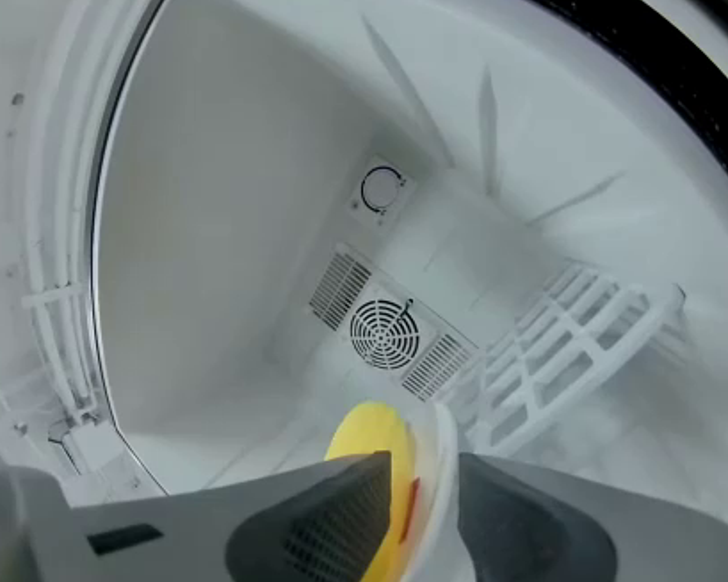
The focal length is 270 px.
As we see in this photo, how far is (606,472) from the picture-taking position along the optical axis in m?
0.152

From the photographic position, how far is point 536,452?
0.240 meters

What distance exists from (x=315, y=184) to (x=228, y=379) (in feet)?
0.885

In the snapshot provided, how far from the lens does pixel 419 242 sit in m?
0.263

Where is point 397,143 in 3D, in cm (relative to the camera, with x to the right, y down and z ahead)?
(2.8, -14.1, 24.1)

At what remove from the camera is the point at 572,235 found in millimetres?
112

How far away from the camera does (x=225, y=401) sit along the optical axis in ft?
1.048

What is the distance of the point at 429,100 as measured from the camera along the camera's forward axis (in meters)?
0.100

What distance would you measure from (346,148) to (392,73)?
16.1 cm

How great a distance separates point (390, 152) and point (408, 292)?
5.60 inches

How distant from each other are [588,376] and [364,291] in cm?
24.3

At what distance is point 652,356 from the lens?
153mm

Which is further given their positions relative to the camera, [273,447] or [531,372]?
[273,447]

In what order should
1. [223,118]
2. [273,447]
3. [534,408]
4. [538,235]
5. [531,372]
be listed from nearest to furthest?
[534,408], [531,372], [223,118], [538,235], [273,447]

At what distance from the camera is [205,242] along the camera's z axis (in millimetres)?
207

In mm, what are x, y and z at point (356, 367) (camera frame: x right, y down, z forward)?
(-11, 94, 327)

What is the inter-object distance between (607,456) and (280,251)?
39.9cm

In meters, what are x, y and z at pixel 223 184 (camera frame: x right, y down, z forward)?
(-0.101, -0.076, 0.184)

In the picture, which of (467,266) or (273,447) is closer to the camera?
(467,266)

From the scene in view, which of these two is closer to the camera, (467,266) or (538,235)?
(538,235)

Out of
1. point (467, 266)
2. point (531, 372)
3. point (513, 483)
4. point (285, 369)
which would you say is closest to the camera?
point (513, 483)

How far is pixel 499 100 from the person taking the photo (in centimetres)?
6.2

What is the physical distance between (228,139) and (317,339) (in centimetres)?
24.2
